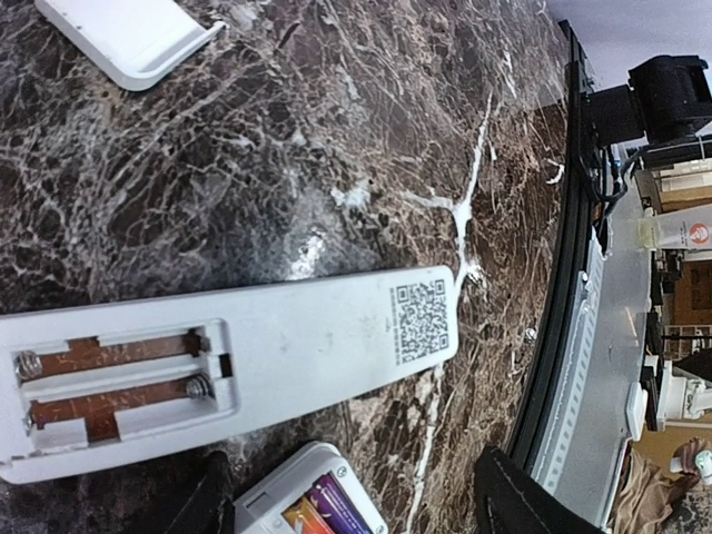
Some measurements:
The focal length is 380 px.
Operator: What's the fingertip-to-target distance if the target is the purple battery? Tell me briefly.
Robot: The fingertips are 26 mm from the purple battery.
